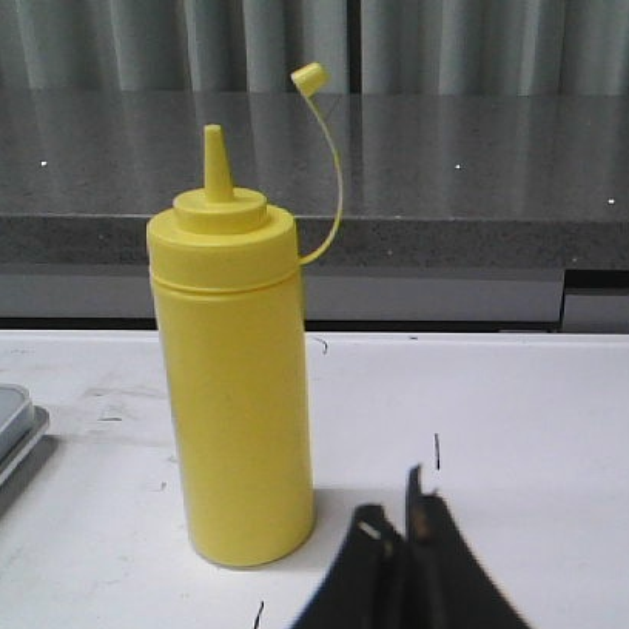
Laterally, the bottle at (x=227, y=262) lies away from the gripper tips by 67 millimetres to the left.
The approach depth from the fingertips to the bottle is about 192 millimetres.
